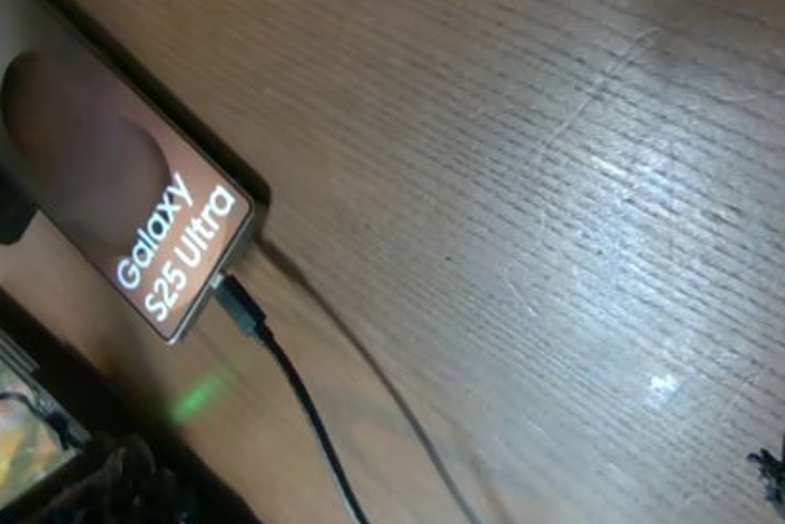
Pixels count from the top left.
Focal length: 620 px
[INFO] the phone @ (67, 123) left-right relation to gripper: left
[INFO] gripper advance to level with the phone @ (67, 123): 18.3 cm
